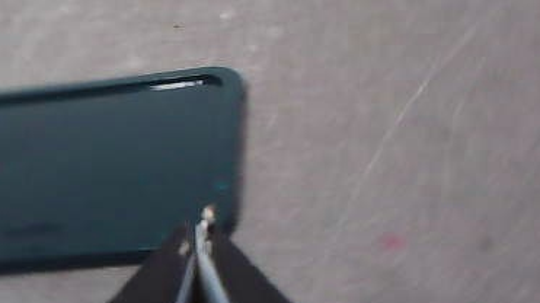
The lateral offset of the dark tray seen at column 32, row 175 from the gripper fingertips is 9 centimetres left.
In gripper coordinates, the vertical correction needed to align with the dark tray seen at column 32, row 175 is 9 centimetres down.
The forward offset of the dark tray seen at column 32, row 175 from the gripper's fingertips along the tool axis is 22 centimetres.
